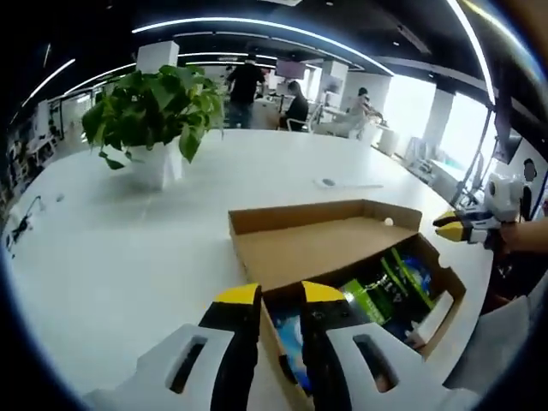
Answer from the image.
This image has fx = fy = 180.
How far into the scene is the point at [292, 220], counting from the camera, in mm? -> About 318 mm.
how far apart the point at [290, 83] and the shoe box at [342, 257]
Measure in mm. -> Around 2943 mm, point to point.
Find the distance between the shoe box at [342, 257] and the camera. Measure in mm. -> 206 mm.
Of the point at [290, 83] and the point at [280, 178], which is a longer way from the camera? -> Looks like the point at [290, 83].
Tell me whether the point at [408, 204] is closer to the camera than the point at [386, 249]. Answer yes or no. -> no
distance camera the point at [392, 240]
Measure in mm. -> 235 mm from the camera.
